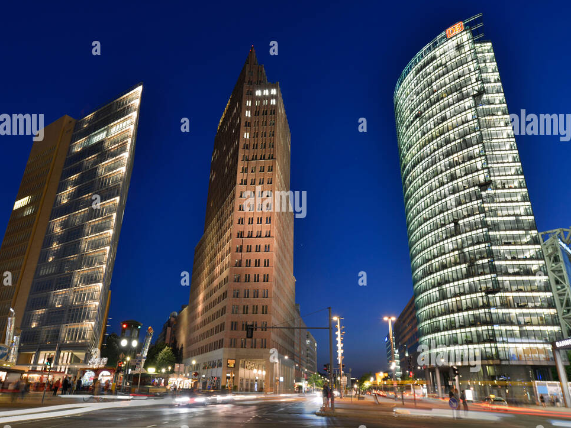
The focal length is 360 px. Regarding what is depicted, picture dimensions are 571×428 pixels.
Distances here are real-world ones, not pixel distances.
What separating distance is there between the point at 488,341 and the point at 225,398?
2393 inches

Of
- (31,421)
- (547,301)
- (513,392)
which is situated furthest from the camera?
(547,301)

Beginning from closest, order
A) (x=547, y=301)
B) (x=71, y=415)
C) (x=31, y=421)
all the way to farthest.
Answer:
(x=31, y=421)
(x=71, y=415)
(x=547, y=301)

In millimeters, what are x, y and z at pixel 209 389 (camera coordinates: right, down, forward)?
(-14039, 32111, 64166)

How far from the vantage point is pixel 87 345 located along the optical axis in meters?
75.5

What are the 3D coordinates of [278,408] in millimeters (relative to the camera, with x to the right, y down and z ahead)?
(-665, 18034, 32766)

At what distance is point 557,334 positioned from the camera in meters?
76.3

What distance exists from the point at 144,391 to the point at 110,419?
32.8 metres

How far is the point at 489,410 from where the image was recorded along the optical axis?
3831 cm

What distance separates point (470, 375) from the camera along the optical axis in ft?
261

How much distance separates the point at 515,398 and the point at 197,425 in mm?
55286

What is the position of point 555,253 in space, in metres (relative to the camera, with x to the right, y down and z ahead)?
(58.63, 8.66, 80.45)

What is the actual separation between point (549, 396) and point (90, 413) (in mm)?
52603

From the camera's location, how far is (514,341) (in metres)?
77.2

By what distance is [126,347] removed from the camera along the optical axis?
30188 millimetres

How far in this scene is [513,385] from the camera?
2244 inches

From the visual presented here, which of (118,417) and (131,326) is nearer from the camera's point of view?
(118,417)

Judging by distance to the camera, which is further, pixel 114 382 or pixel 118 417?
pixel 114 382

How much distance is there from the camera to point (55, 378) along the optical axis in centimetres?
4852

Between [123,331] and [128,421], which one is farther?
[123,331]

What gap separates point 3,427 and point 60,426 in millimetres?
1932

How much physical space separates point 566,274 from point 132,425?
91.5 m

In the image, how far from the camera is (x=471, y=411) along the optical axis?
29090 millimetres
